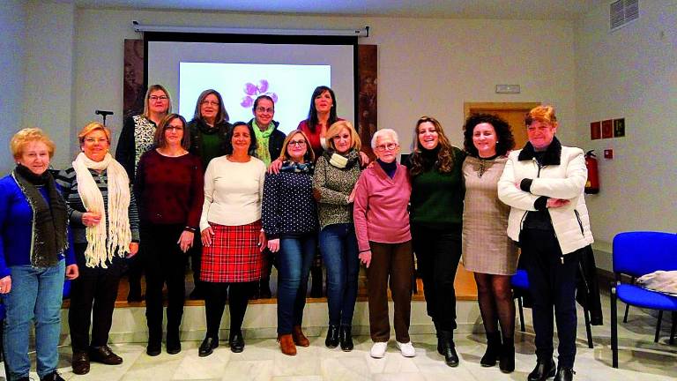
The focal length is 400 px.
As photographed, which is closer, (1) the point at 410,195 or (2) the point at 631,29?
(1) the point at 410,195

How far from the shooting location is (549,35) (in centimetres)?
537

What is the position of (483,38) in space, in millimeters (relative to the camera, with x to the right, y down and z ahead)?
(1919, -2013, 5336)

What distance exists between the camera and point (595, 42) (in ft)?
16.4

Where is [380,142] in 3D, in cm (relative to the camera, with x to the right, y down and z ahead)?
(26, -30, 250)

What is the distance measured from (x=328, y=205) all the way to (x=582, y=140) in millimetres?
4291

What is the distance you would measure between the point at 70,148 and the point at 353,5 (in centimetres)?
378

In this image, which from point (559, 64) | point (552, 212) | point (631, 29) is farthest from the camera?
point (559, 64)

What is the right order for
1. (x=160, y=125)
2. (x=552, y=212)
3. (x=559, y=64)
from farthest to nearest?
(x=559, y=64) > (x=160, y=125) > (x=552, y=212)

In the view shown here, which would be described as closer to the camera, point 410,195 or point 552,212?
point 552,212

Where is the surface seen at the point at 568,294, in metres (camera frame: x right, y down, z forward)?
(1.18, 0.53, 2.08)

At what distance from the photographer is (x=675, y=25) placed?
3857 mm

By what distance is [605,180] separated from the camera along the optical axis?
15.9 feet

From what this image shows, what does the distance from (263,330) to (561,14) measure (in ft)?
17.1

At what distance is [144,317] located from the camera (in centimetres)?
285

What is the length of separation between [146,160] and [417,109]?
3.70 metres

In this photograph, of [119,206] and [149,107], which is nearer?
[119,206]

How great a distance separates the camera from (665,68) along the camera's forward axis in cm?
397

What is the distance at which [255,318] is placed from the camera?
115 inches

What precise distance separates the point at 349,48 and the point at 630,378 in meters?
4.34

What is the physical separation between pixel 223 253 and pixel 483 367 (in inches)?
68.2

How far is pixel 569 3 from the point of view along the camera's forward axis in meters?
4.86

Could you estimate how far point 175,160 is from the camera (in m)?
2.50
